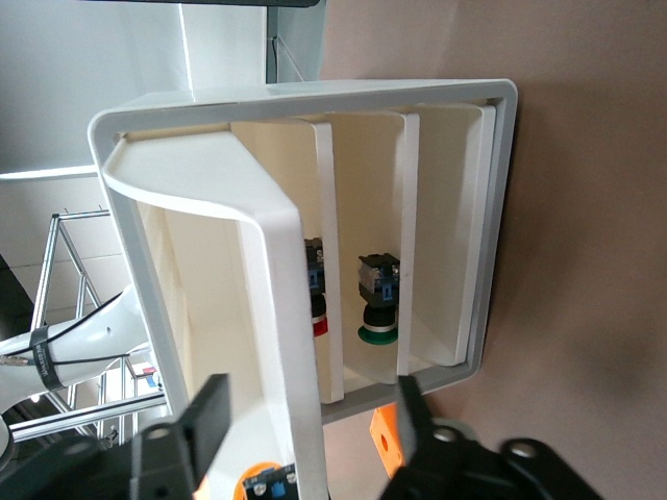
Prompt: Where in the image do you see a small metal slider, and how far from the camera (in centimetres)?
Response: Can't see any small metal slider

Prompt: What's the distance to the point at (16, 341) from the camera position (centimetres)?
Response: ~64.2 cm

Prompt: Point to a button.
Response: (267, 481)

